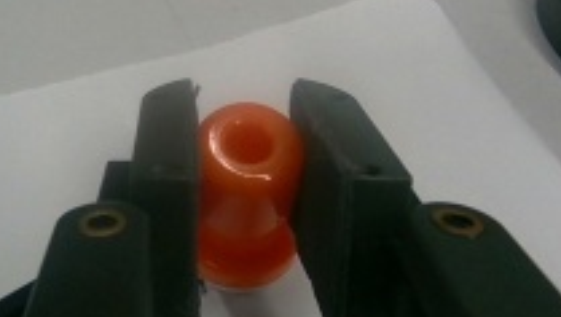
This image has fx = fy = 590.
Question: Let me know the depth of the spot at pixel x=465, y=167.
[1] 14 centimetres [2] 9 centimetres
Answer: 1

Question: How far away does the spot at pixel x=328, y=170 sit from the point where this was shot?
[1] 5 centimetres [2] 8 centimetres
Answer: 2

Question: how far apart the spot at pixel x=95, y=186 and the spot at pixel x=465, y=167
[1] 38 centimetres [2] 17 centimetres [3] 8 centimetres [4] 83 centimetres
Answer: 3

